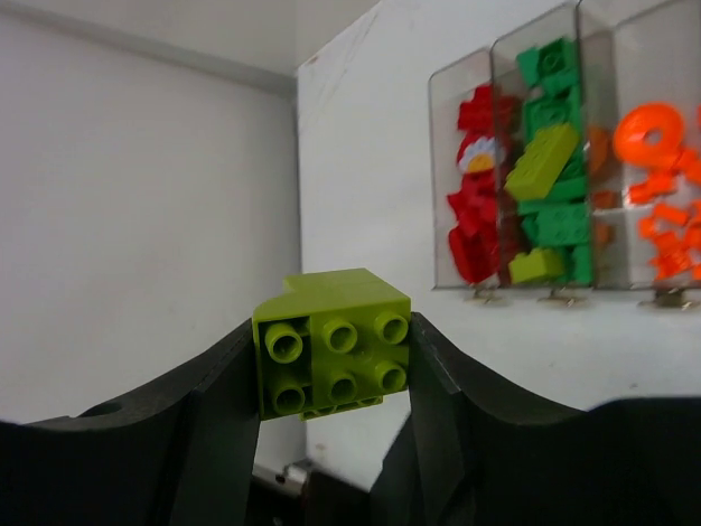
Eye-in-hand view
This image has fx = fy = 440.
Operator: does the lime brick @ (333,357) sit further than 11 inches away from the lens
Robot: no
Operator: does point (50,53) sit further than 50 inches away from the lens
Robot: no
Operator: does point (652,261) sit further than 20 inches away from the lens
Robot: no
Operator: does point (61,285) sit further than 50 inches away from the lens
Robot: no
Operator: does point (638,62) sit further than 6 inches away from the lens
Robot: yes
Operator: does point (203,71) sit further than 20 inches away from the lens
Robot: yes
